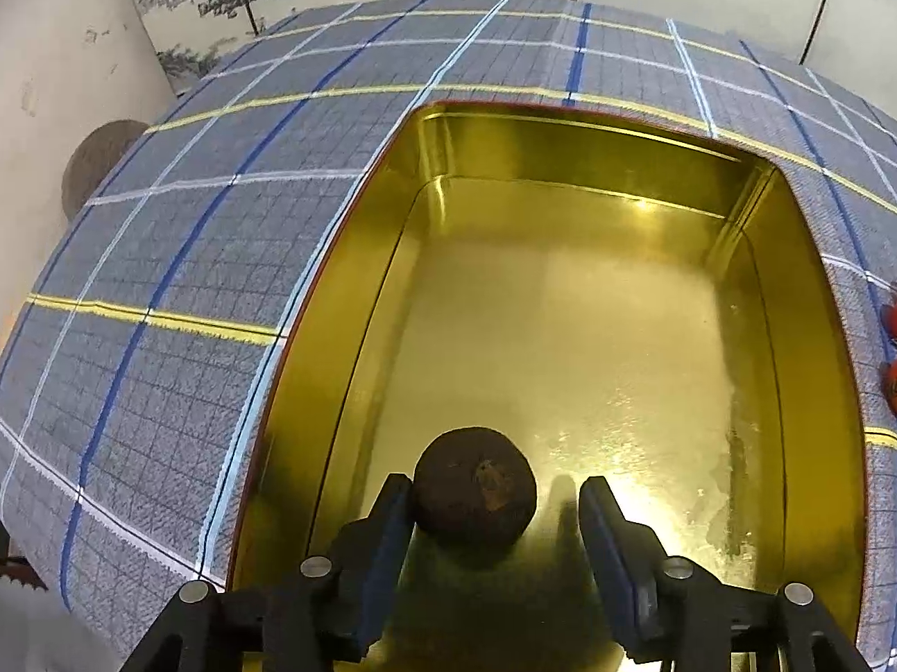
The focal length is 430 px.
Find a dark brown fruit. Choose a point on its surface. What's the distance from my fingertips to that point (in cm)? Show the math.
Where the fingertips would meet: at (493, 484), depth ≈ 13.1 cm
Dark brown fruit: at (473, 487), depth ≈ 10.9 cm
Forward = object depth - fingertip depth = 10.9 - 13.1 = -2.2 cm
Right of the fingertips ≈ -0.5 cm
Down from the fingertips ≈ -0.5 cm
Distance = √(forward² + right² + down²) = √((-2.2)² + (-0.5)² + (-0.5)²) = 2.3 cm
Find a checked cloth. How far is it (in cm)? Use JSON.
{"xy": [166, 293], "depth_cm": 18.6}
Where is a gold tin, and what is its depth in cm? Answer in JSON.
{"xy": [832, 335], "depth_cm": 11.6}
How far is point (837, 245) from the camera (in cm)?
19.5
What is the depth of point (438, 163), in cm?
19.2
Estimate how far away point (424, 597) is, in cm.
12.7
